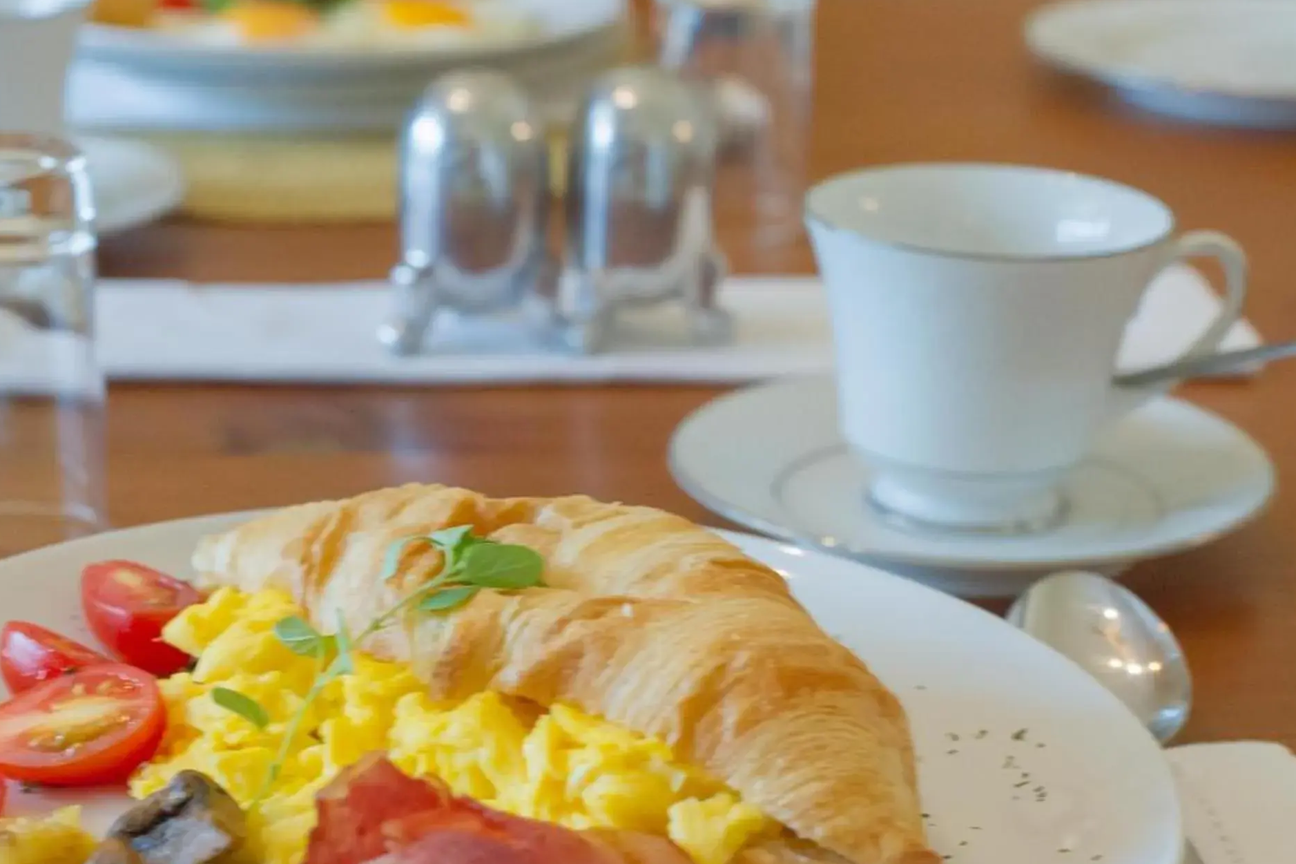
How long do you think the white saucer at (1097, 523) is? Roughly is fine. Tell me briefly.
close to 147 mm

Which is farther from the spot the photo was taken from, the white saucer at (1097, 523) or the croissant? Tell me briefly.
The white saucer is the more distant one.

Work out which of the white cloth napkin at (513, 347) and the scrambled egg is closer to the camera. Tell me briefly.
That would be the scrambled egg.

